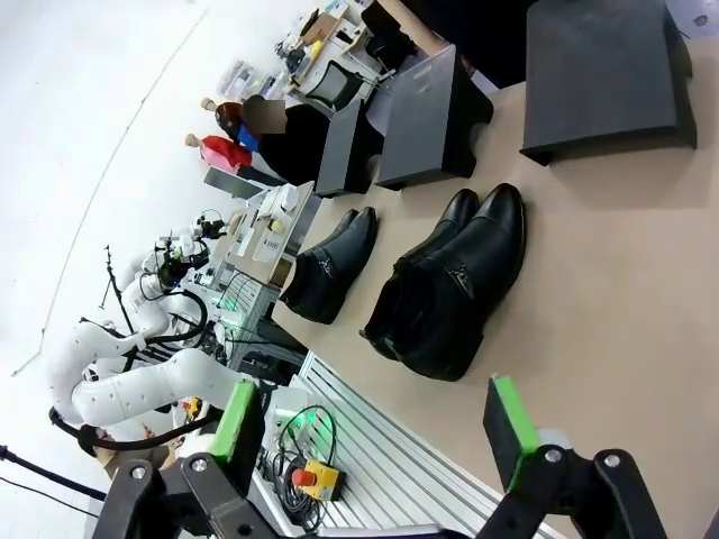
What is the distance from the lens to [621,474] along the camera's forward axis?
3.23 inches

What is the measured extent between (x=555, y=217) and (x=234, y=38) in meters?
5.70

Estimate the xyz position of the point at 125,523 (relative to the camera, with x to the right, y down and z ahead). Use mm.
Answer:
(-58, 61, 75)

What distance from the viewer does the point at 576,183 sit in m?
0.44

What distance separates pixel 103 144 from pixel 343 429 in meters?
5.05

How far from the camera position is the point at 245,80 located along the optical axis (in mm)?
4965

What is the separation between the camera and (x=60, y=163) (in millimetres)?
3998

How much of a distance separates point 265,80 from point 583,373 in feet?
18.80

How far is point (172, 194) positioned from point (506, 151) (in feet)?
16.60

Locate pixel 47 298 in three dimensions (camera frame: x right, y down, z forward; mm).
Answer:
(-4022, 266, 4143)

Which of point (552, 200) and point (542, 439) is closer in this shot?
point (542, 439)

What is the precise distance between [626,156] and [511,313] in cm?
23.4

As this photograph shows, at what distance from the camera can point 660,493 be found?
0.23 meters

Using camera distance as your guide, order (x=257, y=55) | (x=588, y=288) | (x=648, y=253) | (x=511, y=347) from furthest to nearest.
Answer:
(x=257, y=55)
(x=511, y=347)
(x=588, y=288)
(x=648, y=253)

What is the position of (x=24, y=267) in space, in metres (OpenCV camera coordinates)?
(-4.318, -0.125, 3.952)

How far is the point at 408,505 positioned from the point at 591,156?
61.9 cm

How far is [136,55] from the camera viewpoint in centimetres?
418.3

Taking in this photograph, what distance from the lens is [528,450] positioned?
9.9 cm

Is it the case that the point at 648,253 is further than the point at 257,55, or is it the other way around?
the point at 257,55

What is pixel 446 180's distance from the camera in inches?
27.60

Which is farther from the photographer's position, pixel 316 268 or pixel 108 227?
pixel 108 227

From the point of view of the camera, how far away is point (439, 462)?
634mm

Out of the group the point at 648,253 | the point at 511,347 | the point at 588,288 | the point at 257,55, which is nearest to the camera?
the point at 648,253
